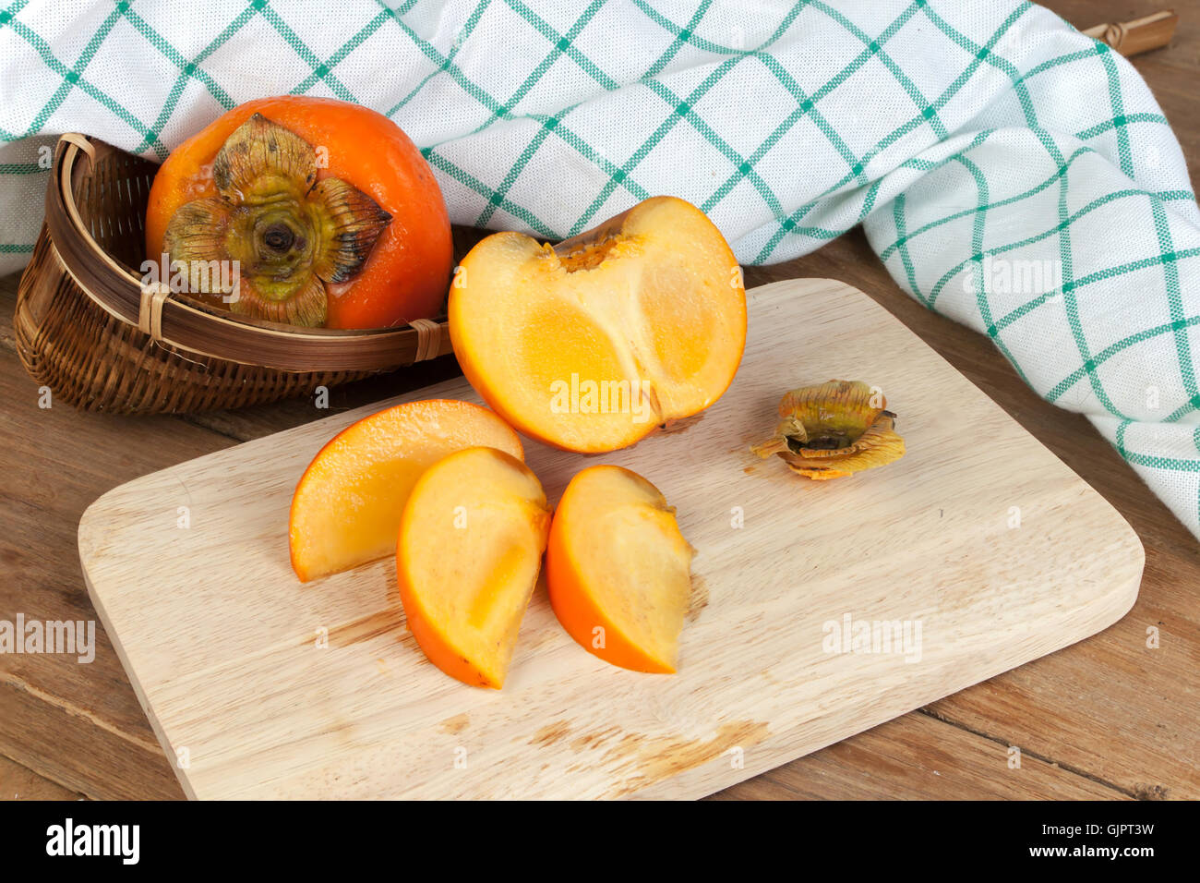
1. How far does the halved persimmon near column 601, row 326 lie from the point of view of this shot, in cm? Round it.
45 centimeters.
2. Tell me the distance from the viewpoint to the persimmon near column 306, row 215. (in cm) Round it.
46 centimeters.
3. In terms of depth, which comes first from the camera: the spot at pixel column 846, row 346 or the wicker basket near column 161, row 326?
The wicker basket near column 161, row 326.
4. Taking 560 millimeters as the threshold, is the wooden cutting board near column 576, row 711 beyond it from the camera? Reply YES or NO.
NO.
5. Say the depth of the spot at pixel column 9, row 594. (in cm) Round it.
44 centimeters.
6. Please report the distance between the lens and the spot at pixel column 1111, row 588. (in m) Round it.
0.44 meters.
